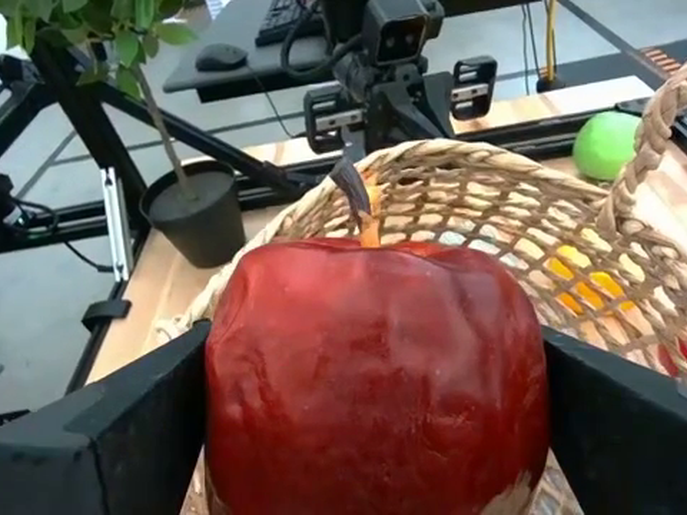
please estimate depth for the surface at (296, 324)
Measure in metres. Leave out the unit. 0.077
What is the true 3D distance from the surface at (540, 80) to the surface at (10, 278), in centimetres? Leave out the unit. 236.3
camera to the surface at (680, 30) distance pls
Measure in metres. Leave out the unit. 2.530
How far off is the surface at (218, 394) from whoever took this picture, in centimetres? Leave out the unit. 7.9
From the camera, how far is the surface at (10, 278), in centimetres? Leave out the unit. 215.0
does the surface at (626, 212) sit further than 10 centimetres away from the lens Yes.
